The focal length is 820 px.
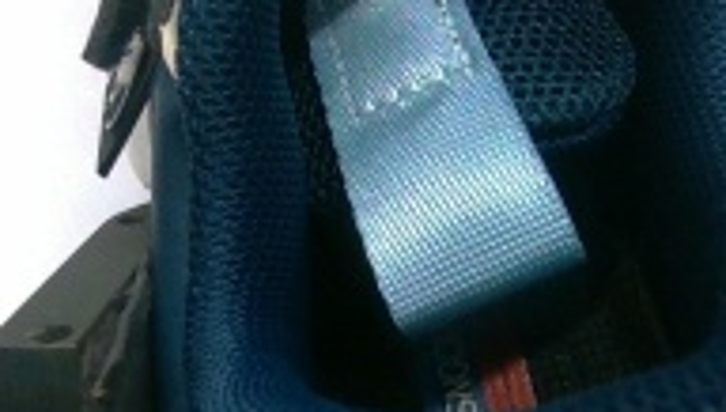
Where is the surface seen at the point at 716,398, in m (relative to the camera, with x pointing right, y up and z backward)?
(0.026, -0.014, -0.057)

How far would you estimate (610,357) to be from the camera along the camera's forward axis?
85mm

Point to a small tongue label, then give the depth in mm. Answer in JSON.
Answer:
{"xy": [497, 383], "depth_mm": 82}

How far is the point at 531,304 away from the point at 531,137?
0.057ft

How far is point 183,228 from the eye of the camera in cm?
7.8

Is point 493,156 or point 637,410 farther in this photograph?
point 493,156

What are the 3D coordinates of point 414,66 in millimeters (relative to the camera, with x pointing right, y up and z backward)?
(5, 14, -84)

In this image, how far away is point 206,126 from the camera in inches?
3.01

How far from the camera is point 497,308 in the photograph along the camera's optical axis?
0.084 meters

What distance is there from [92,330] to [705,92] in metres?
0.065

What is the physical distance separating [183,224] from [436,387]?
0.097ft

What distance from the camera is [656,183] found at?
0.085m

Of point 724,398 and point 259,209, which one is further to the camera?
point 259,209

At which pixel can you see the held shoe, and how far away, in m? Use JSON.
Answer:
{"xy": [516, 190], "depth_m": 0.079}

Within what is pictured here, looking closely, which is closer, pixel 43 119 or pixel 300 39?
pixel 300 39

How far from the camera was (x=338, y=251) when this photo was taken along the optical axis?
0.085 meters

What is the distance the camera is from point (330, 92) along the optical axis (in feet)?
0.279

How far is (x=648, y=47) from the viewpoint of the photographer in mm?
86
